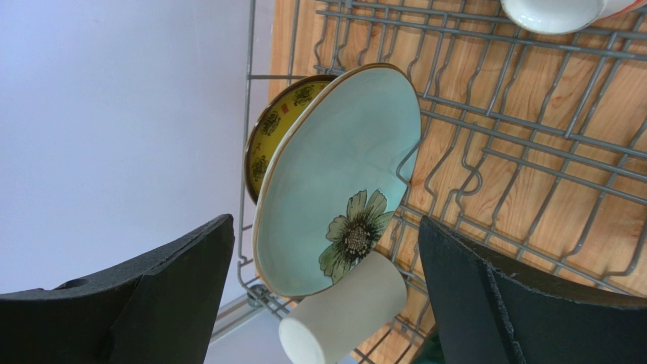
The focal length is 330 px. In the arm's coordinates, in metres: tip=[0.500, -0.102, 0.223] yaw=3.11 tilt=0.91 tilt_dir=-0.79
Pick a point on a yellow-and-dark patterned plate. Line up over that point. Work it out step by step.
Yellow-and-dark patterned plate: pixel (277, 118)
Going straight down, the gripper lands at: (481, 159)
Error right in the picture ~ -0.141 m
Error up in the picture ~ 0.033 m
Picture right, in the arm's axes = (cos(yaw), sin(yaw)) = (cos(3.11), sin(3.11)) = (-1.000, 0.032)
Picture up, in the arm's axes = (-sin(yaw), cos(yaw)) = (-0.032, -1.000)
Move = error right * picture right + error up * picture up = -0.141 * (-1.000, 0.032) + 0.033 * (-0.032, -1.000) = (0.140, -0.038) m
Goal = tip + move = (0.500, -0.102) + (0.140, -0.038) = (0.640, -0.140) m
Distance to move = sqrt(0.140**2 + (-0.038)**2) = 0.145 m
Already lined up (within 0.02 m)? 0.145 >= 0.02, so no
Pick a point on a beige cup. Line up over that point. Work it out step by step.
Beige cup: pixel (337, 316)
Going straight down, the gripper lands at: (481, 159)
Error right in the picture ~ -0.073 m
Error up in the picture ~ -0.147 m
Picture right, in the arm's axes = (cos(yaw), sin(yaw)) = (cos(3.11), sin(3.11)) = (-1.000, 0.032)
Picture up, in the arm's axes = (-sin(yaw), cos(yaw)) = (-0.032, -1.000)
Move = error right * picture right + error up * picture up = -0.073 * (-1.000, 0.032) + (-0.147) * (-0.032, -1.000) = (0.078, 0.145) m
Goal = tip + move = (0.500, -0.102) + (0.078, 0.145) = (0.578, 0.043) m
Distance to move = sqrt(0.078**2 + 0.145**2) = 0.165 m
Already lined up (within 0.02 m)? 0.165 >= 0.02, so no
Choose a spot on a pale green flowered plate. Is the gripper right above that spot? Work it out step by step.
Pale green flowered plate: pixel (333, 188)
Going straight down, the gripper lands at: (481, 159)
Error right in the picture ~ -0.078 m
Error up in the picture ~ -0.020 m
Picture right, in the arm's axes = (cos(yaw), sin(yaw)) = (cos(3.11), sin(3.11)) = (-1.000, 0.032)
Picture up, in the arm's axes = (-sin(yaw), cos(yaw)) = (-0.032, -1.000)
Move = error right * picture right + error up * picture up = -0.078 * (-1.000, 0.032) + (-0.020) * (-0.032, -1.000) = (0.079, 0.018) m
Goal = tip + move = (0.500, -0.102) + (0.079, 0.018) = (0.579, -0.084) m
Distance to move = sqrt(0.079**2 + 0.018**2) = 0.081 m
Lined up (within 0.02 m)? 0.081 >= 0.02, so no
